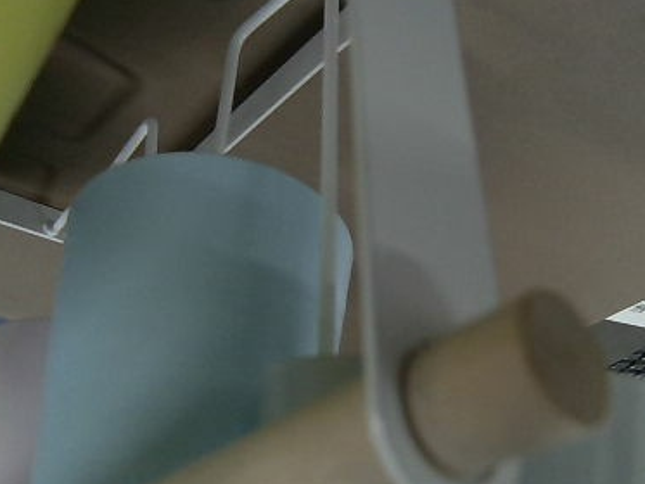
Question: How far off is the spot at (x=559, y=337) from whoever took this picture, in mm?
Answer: The camera is 68mm from the spot at (x=559, y=337).

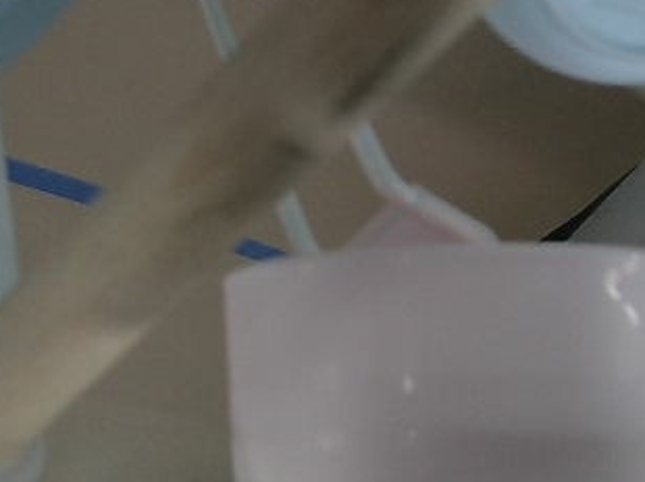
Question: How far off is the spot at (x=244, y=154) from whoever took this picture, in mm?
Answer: The camera is 86mm from the spot at (x=244, y=154).

